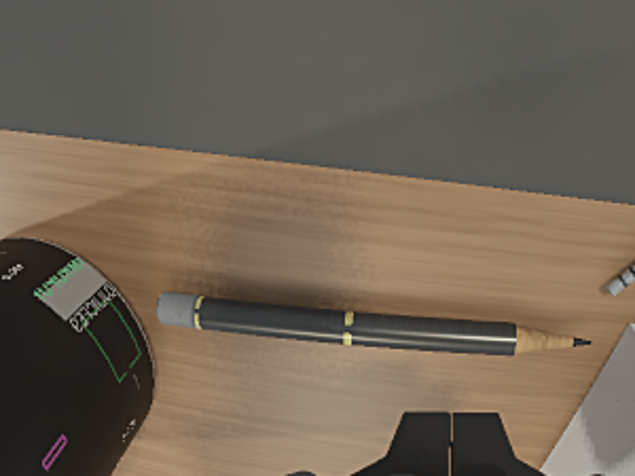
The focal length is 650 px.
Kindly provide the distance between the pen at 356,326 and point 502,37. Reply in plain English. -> The distance is about 0.080 m.
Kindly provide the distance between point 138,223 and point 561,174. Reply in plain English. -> The distance is about 0.112 m.
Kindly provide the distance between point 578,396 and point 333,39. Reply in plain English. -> The distance is about 0.119 m.
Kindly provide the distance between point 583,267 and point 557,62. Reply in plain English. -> The distance is about 0.054 m.
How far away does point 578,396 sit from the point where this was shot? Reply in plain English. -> Approximately 0.172 m.
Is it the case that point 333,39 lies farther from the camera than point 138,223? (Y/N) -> N
